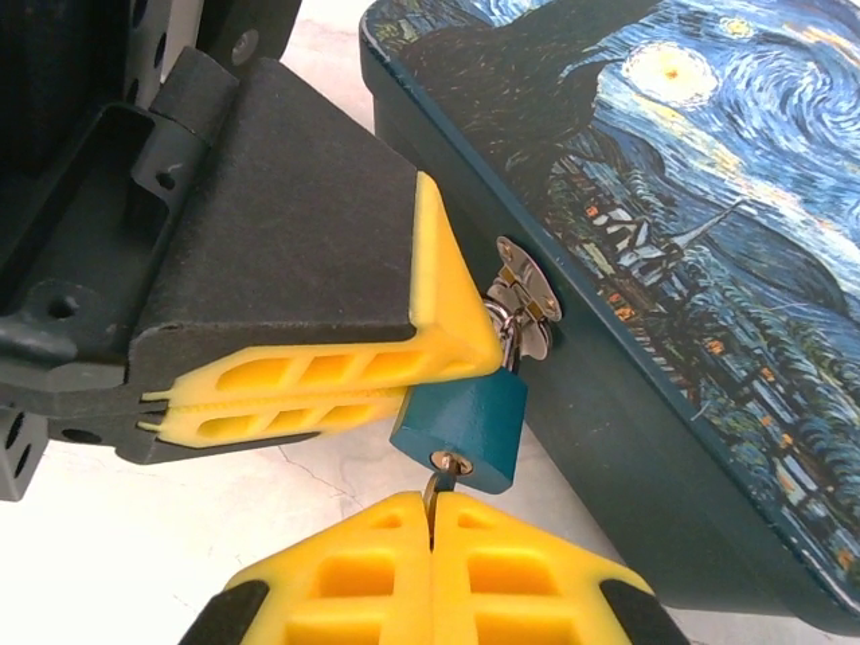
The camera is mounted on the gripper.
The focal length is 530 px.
**Question:** what's the forward distance to the latch at (x=523, y=289) from the fingertips along the gripper's pointing direction
Use centimetres.
**Answer:** About 4.5 cm.

**Question:** how far sideways is the padlock at (x=464, y=419) from the tool tip
Use centimetres.
**Answer:** Right by 0.6 cm.

**Question:** need to line up on the latch at (x=523, y=289), how much each way
Use centimetres.
**Answer:** Right by 2.1 cm; up by 2.6 cm.

**Question:** How far ahead along the tool axis is the padlock at (x=464, y=419) from the TCP? Use centimetres.
**Answer:** About 1.3 cm.

**Question:** Where does the padlock at (x=464, y=419) lie vertically with respect to the gripper's line of approach, according to the wrist camera? Use centimetres.
**Answer:** Up by 1.3 cm.

